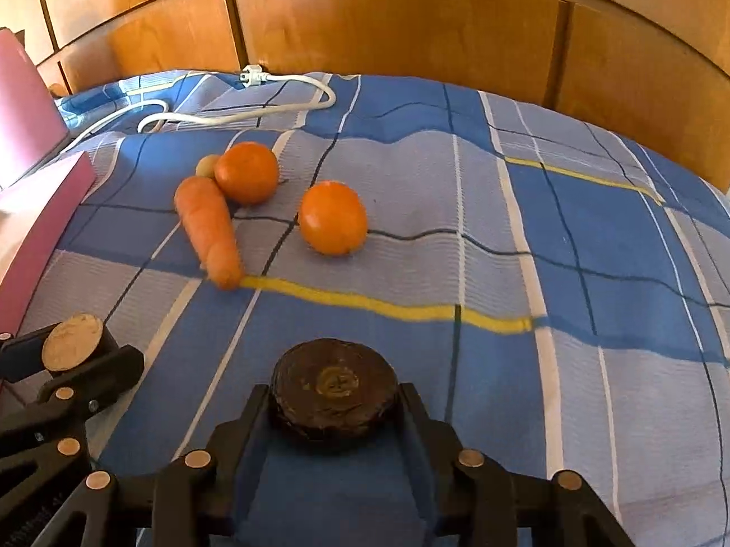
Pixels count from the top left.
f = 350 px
If the camera were level and pointing due north, would the carrot be toward the west or east?
West
If objects are stored in an array ordered by image column, with index 0 at the left, which gets index 0: the carrot or the tangerine at <332, 212>?
The carrot
